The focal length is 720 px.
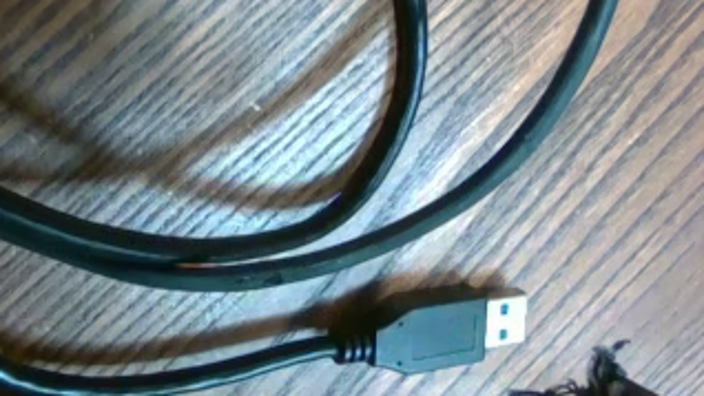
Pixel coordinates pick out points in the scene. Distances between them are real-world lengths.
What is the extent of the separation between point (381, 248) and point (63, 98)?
68 mm

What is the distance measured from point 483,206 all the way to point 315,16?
0.062 m

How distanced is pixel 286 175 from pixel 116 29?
44 mm

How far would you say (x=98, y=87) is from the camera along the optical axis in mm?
114

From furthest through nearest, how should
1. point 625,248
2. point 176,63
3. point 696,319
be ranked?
point 696,319 > point 625,248 > point 176,63

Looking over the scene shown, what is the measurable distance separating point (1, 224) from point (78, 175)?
2.0cm

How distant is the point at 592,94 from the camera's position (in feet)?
0.541

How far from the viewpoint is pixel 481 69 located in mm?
148

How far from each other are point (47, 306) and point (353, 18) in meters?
0.077

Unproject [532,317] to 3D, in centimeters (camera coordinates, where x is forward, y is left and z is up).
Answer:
(18.9, -4.3, -2.9)

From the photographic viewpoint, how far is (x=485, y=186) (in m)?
0.155

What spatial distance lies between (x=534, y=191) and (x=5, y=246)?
113mm

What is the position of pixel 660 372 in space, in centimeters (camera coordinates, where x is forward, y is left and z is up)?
(22.4, -8.6, -4.9)

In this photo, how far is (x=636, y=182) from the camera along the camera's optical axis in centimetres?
18.4

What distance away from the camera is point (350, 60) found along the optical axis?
13.4 centimetres

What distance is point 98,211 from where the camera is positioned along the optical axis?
0.124 meters

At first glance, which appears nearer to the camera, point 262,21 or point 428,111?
point 262,21

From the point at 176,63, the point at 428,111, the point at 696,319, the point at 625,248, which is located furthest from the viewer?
the point at 696,319

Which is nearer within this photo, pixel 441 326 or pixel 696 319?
pixel 441 326

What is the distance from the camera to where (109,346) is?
137 millimetres

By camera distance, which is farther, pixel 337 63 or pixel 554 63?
pixel 554 63

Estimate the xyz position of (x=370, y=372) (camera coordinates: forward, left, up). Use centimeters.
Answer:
(17.2, -0.4, -4.0)

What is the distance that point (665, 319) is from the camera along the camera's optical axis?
0.213 meters
